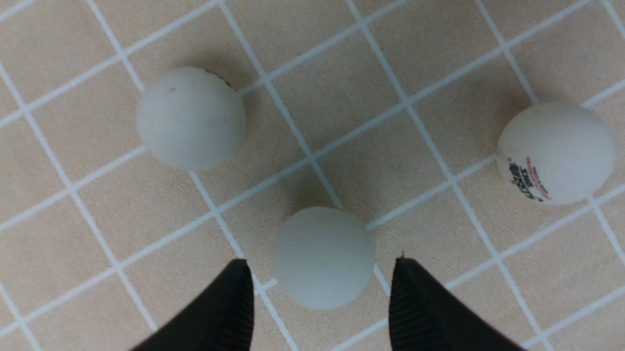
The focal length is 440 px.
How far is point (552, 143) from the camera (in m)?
0.157
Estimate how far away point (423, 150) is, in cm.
19.2
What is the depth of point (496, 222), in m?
0.193
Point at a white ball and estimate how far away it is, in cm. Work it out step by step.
Position in the image: (189, 108)
Opposite edges: (137, 116), (245, 121)
Span in the image = √((245 − 137)² + (121 − 116)²) = 108 px
Actual span ≈ 3.8 cm
Distance from the camera = focal length × actual span / span in the image = 440 × 3.8 / 108 = 15.5 cm
